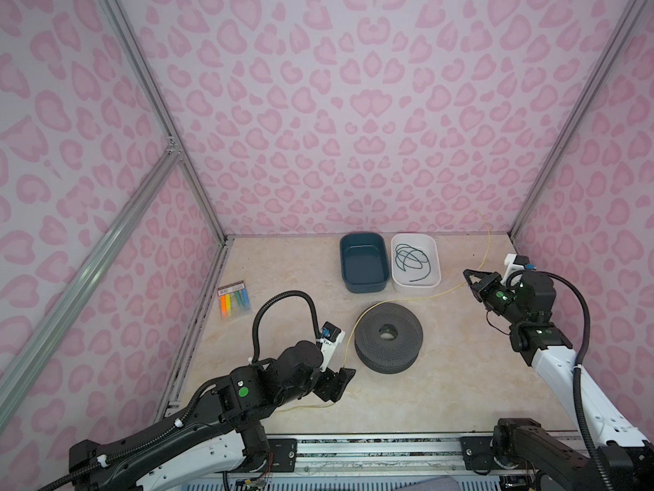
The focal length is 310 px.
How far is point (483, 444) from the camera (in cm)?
75.9
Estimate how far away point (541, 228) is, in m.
1.105
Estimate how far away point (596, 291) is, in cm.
86.7
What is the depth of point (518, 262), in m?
0.727
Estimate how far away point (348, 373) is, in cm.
62.2
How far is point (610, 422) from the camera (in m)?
0.432
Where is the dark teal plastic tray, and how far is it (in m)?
(365, 255), 1.171 m
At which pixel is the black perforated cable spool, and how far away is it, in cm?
(392, 348), 86.0 cm
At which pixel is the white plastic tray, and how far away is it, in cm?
(415, 265), 112.4 cm
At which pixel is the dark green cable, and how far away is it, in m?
(428, 258), 1.152 m
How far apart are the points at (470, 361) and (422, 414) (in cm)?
21.6
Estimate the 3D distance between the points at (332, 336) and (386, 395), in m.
0.349
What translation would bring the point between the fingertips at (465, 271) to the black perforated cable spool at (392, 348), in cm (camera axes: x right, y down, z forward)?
-18.2, 21.8, 6.1
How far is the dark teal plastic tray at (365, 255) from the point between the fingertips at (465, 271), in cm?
44.7
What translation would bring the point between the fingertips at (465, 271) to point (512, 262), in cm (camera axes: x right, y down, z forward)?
8.6, -2.5, -7.2
